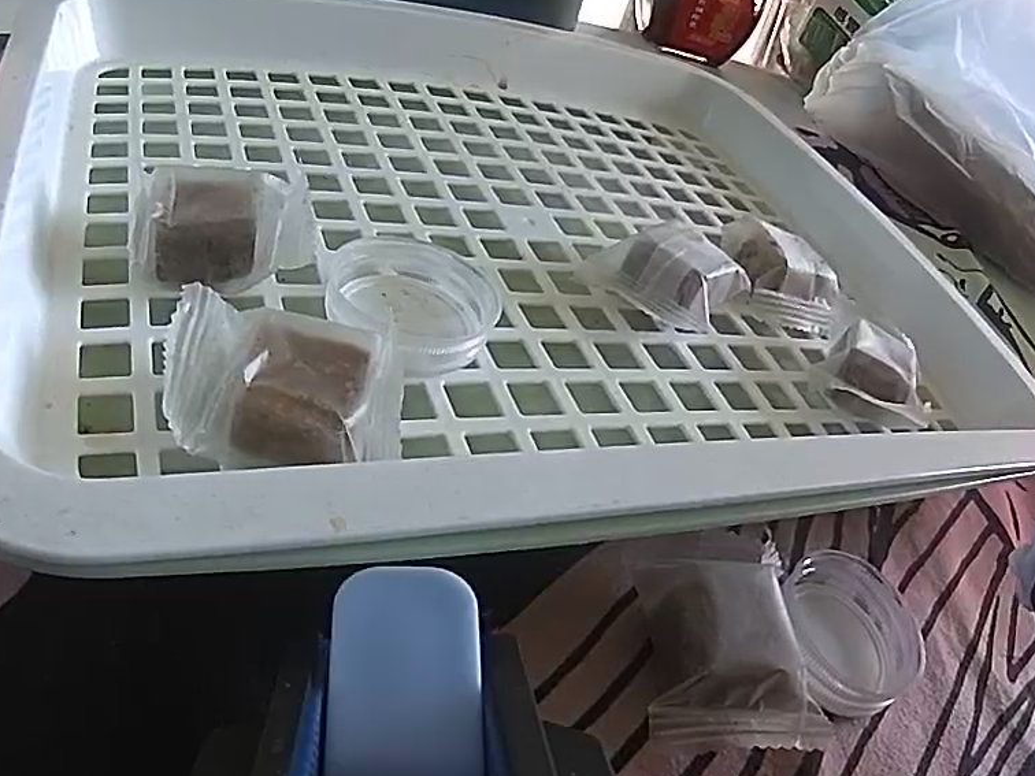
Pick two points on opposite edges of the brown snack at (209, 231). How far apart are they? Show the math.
Actual size ~ 2.4 cm
Opposite edges: (151, 229), (258, 233)
Apparent size = sqrt((258 - 151)**2 + (233 - 229)**2) = 107 px
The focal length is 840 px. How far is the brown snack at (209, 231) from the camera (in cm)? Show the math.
Depth = focal length * actual size / apparent size = 840 * 2.4 / 107 = 18.8 cm
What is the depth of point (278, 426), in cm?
14.8
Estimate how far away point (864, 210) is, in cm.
28.9
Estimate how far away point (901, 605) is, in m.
0.187
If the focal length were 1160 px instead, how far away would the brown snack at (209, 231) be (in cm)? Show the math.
Depth = focal length * actual size / apparent size = 1160 * 2.4 / 107 = 26.0 cm
